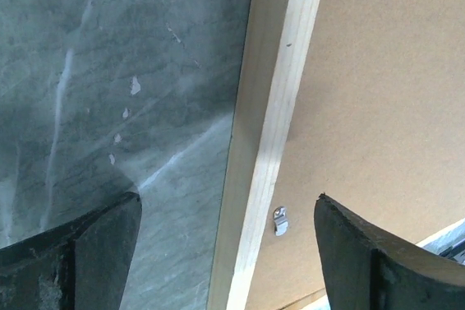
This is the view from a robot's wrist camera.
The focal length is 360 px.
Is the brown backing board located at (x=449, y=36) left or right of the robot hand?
Right

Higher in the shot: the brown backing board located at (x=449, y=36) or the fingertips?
The brown backing board located at (x=449, y=36)

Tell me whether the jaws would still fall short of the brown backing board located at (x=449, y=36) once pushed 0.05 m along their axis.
Yep

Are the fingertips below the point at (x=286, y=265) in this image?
Nope

